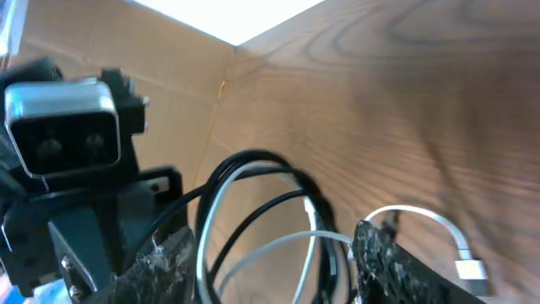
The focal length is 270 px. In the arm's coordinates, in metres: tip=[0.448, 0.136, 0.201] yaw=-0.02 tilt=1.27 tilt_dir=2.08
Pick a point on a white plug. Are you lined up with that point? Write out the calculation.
White plug: at (471, 270)
Spot straight below the gripper: (524, 285)
Offset right in the picture ~ -0.029 m
Offset up in the picture ~ 0.012 m
Picture right, in the arm's axes = (cos(yaw), sin(yaw)) = (cos(-0.02), sin(-0.02)) = (1.000, -0.020)
Picture up, in the arm's axes = (-sin(yaw), cos(yaw)) = (0.020, 1.000)
Move = offset right * picture right + offset up * picture up = -0.029 * (1.000, -0.020) + 0.012 * (0.020, 1.000) = (-0.029, 0.013) m
Target = tip + move = (0.448, 0.136) + (-0.029, 0.013) = (0.419, 0.149) m
Distance to move = sqrt((-0.029)**2 + 0.013**2) = 0.032 m
Lined up (within 0.02 m)? 0.032 >= 0.02, so no
